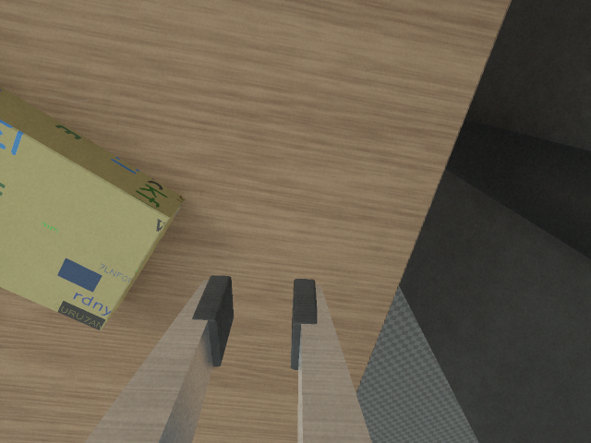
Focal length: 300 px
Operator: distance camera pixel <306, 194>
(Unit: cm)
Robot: ~20.2cm
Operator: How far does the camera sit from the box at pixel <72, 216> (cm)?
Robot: ~17.3cm
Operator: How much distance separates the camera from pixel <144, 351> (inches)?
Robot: ~10.4in
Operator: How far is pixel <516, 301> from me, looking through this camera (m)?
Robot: ~0.412m
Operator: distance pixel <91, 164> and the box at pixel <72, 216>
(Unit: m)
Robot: ~0.033m
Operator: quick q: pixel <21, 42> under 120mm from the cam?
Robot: no
